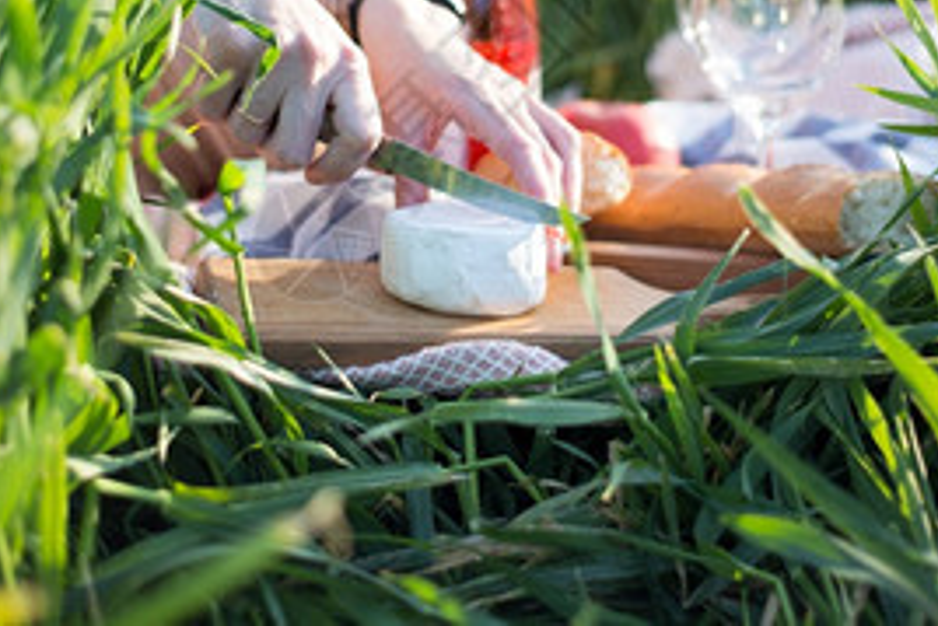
far object the wine glass at <764, 5> vs the knife at <460, 183>	wine glass
